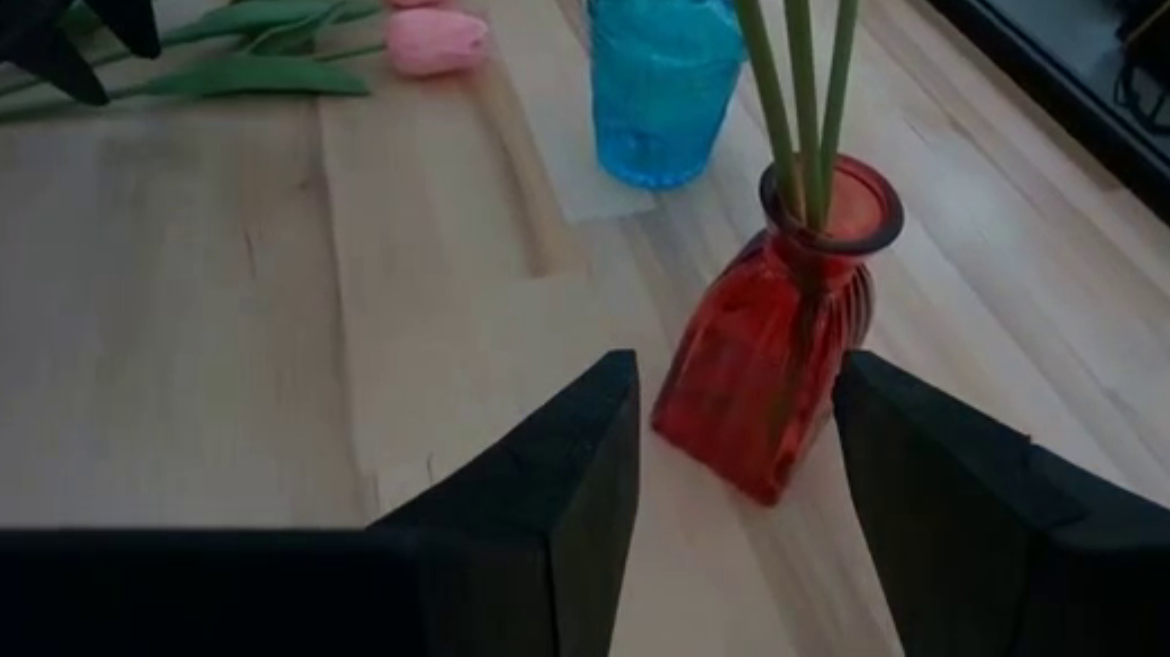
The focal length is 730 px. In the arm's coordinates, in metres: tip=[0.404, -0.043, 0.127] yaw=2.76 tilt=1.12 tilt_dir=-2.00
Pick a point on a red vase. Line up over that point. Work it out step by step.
Red vase: pixel (766, 354)
Spot straight below the gripper: (665, 646)
Error right in the image ≈ 0.022 m
Error up in the image ≈ 0.061 m
Image right, in the arm's axes = (cos(yaw), sin(yaw)) = (cos(2.76), sin(2.76)) = (-0.928, 0.372)
Image up, in the arm's axes = (-sin(yaw), cos(yaw)) = (-0.372, -0.928)
Move = error right × image right + error up × image up = 0.022 × (-0.928, 0.372) + 0.061 × (-0.372, -0.928) = (-0.043, -0.048) m
Goal = tip + move = (0.404, -0.043) + (-0.043, -0.048) = (0.361, -0.091) m
Distance to move = √((-0.043)² + (-0.048)²) = 0.064 m
Already lined up (within 0.02 m)? 0.064 ≥ 0.02, so no
